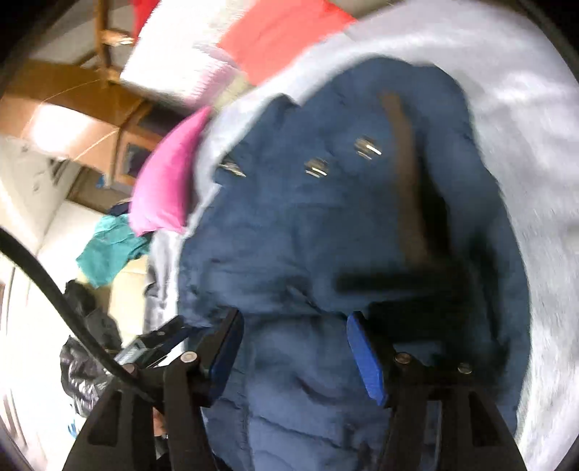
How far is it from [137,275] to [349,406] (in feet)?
3.017

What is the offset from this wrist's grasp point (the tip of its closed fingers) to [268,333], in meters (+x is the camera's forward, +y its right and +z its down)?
(0.058, -0.023, 0.033)

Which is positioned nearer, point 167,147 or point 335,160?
point 335,160

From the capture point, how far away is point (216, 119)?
556mm

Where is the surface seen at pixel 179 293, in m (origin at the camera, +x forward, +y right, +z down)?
(0.364, -0.207, 0.070)

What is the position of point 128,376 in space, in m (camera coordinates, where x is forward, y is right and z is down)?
(0.057, -0.061, 0.046)

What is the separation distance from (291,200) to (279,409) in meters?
0.160

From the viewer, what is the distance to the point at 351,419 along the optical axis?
0.105 meters

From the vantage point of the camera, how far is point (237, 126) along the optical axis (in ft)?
1.608

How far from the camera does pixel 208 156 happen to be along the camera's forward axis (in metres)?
0.546

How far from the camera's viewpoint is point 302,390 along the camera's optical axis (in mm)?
139

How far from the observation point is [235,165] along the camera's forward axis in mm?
289

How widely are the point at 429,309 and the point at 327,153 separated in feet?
0.390

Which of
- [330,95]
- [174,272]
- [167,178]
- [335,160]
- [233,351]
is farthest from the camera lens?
[174,272]

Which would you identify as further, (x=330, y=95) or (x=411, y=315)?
(x=330, y=95)

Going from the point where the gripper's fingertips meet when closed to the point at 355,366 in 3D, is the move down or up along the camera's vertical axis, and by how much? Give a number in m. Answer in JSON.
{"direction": "down", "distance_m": 0.032}

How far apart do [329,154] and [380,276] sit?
0.087 metres

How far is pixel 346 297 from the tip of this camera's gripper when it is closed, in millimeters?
33

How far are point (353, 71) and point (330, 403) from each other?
0.926 feet

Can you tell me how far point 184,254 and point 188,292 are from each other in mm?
88

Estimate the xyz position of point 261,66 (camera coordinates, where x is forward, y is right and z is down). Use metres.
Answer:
(0.509, -0.099, -0.590)

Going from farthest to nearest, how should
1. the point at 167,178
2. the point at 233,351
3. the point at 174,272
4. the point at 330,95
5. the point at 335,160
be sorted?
1. the point at 174,272
2. the point at 167,178
3. the point at 330,95
4. the point at 335,160
5. the point at 233,351

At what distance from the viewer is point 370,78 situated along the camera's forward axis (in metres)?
0.141

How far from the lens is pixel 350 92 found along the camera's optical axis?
15.9 centimetres

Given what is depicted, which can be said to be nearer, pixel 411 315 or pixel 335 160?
pixel 411 315

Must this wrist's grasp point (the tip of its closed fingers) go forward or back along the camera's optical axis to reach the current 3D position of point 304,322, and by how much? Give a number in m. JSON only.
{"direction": "forward", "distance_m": 0.033}

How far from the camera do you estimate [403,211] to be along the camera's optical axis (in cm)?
10.7
